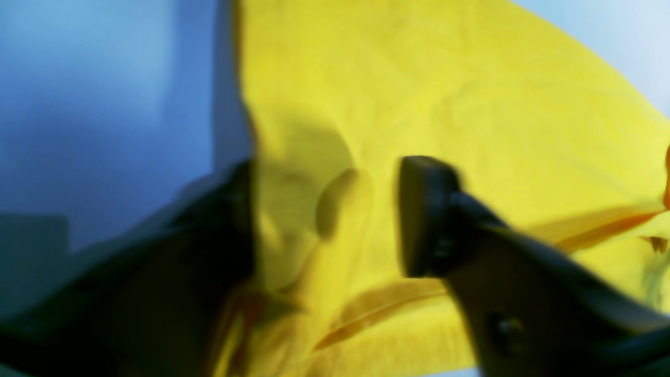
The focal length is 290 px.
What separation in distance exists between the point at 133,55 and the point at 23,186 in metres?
0.047

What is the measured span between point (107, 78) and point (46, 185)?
0.035m

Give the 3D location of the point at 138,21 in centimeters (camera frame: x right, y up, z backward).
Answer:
(-5.9, 5.0, -8.2)

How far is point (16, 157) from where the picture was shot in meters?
0.075

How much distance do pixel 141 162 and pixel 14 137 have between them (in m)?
0.030

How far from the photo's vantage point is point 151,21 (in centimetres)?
8.3

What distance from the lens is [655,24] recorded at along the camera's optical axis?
0.608 ft

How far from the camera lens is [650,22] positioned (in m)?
0.184

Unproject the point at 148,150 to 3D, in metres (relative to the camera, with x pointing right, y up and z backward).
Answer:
(-0.060, 0.013, -0.088)

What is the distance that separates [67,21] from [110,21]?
0.010m

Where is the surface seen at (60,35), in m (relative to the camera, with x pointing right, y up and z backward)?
(-0.076, 0.043, -0.076)

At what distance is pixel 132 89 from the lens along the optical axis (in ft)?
0.275

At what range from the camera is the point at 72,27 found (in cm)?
7.6

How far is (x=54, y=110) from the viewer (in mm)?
77

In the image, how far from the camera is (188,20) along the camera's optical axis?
0.292ft

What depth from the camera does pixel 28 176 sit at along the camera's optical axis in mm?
77
